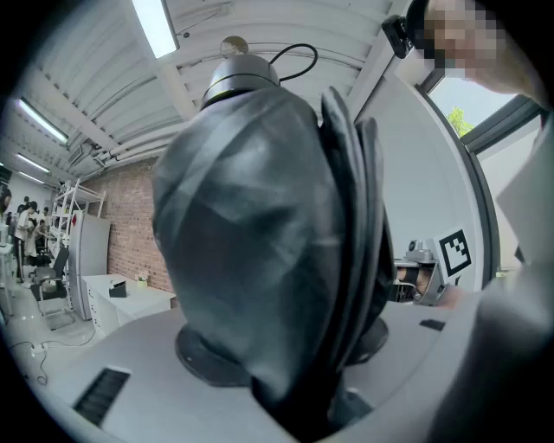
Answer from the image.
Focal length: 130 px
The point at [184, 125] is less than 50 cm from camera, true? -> nope
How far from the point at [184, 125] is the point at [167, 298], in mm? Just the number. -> 1755
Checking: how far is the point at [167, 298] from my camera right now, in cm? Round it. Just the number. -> 94
